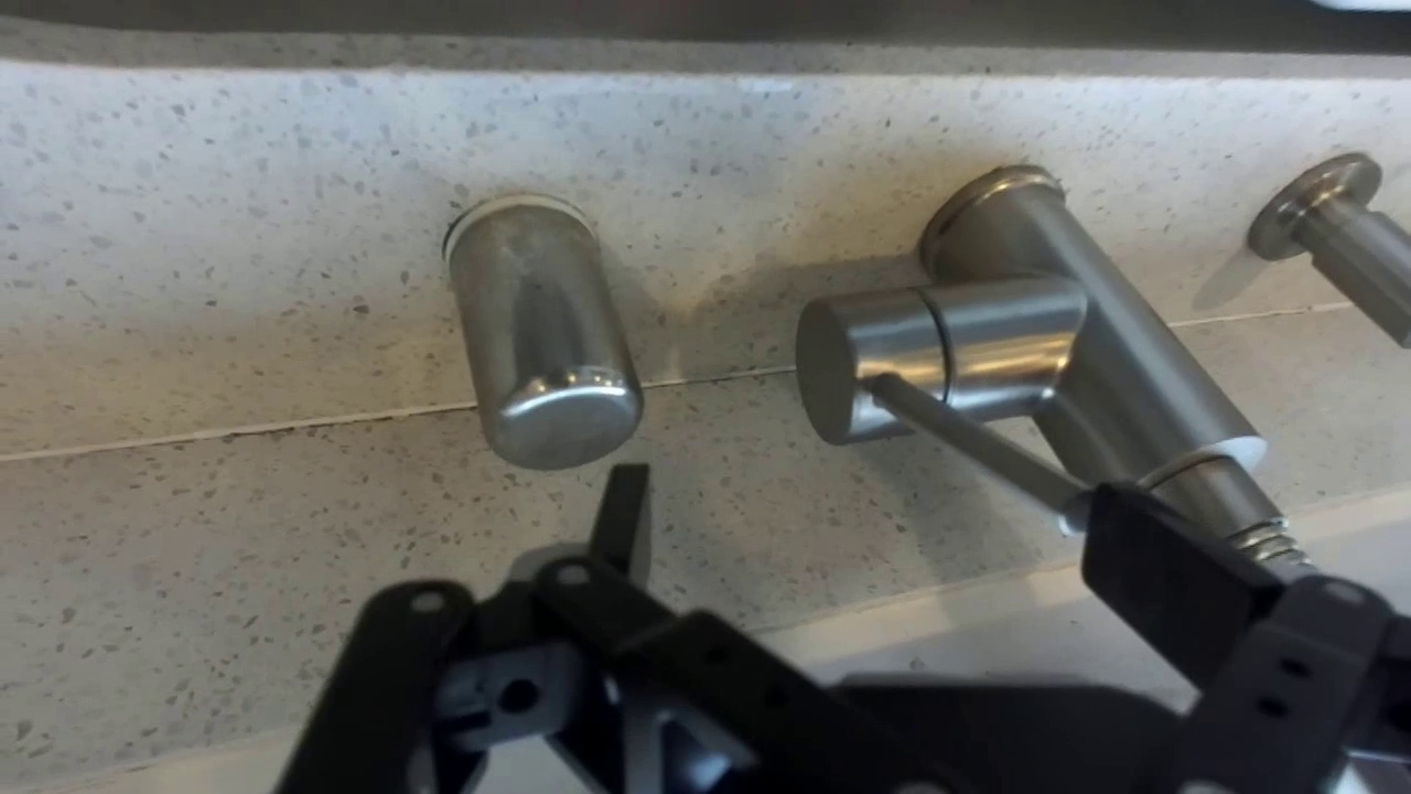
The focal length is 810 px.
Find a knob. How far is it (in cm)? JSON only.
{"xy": [882, 358], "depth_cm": 22.6}
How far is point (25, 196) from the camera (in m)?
0.190
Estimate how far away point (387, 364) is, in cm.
26.6
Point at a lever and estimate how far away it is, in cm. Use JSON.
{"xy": [976, 446], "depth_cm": 18.5}
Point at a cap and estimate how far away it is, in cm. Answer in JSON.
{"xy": [545, 342], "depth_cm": 20.6}
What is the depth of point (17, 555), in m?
0.231
